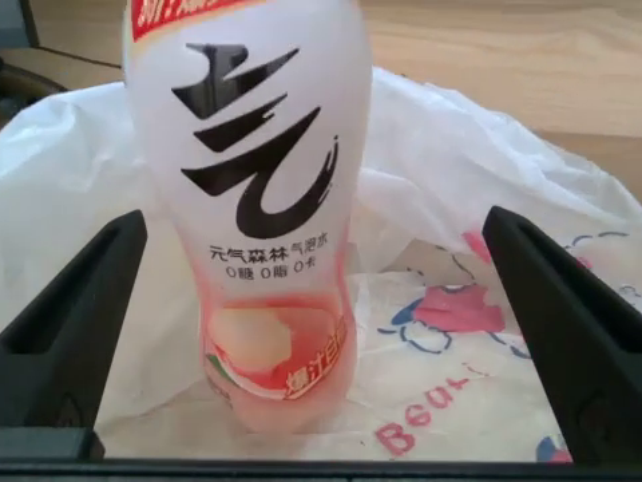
- How far is pixel column 268, row 319 from where the picture was taken, in inches?
- roughly 5.6 inches
- How far is the bottle at pixel column 248, row 229 from where the picture was taken, in inches?
- roughly 4.5 inches
- How far is the bag at pixel column 455, row 308 from where the picture was taken, in inches?
- roughly 9.7 inches
- How far is pixel column 333, row 103 from where the picture was taken, in inches?
- roughly 4.1 inches
- How far is pixel column 606, row 115 from where the picture was taken, in inches?
- roughly 16.0 inches
- How far is pixel column 288, row 121 from where the picture was taken, in inches?
- roughly 3.9 inches
